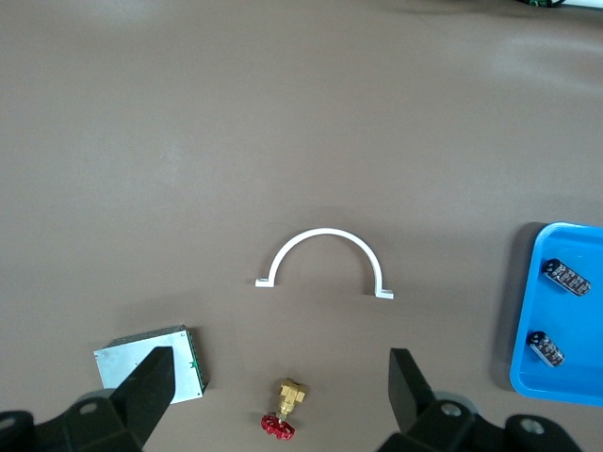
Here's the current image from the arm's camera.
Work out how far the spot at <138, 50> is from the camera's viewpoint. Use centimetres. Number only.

50.8

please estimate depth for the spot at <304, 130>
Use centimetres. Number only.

52.5

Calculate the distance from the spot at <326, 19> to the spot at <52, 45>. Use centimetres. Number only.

38.4

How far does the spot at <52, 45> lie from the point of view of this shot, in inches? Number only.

19.8

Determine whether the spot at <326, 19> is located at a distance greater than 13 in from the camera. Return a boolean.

True

